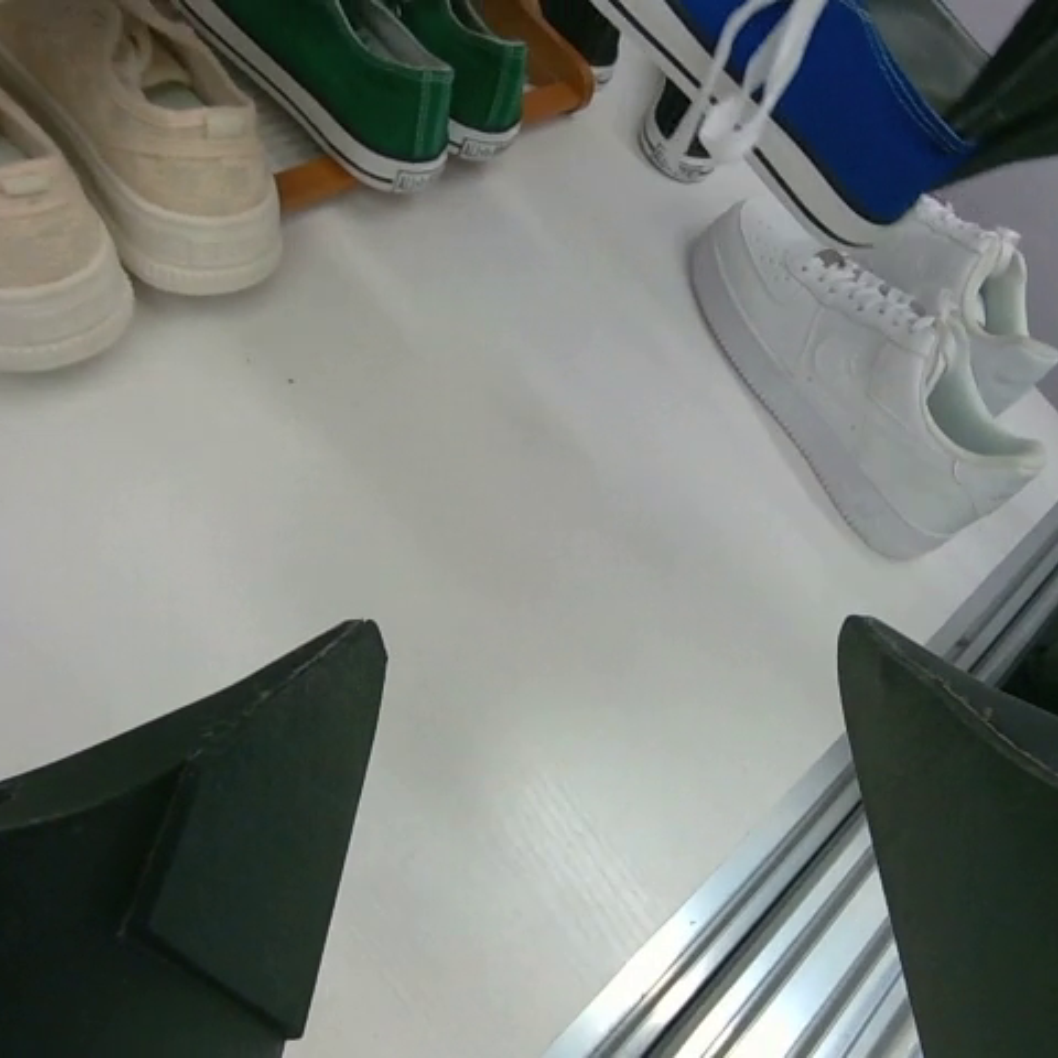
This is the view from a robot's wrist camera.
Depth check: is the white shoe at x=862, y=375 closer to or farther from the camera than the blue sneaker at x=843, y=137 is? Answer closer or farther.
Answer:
Farther.
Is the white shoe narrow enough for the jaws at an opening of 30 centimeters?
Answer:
Yes.
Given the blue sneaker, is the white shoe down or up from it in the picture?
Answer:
Down.
